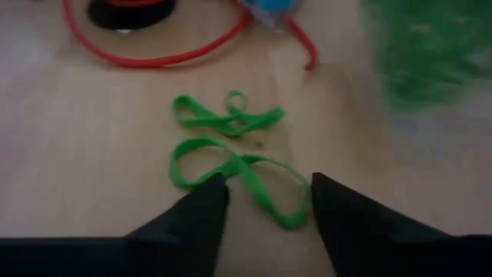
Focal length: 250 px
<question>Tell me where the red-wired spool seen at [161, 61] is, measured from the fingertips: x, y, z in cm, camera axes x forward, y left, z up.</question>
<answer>[3.9, 6.1, 6.6]</answer>
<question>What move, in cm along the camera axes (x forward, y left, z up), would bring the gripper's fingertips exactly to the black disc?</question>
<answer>[6.5, 10.5, 10.6]</answer>
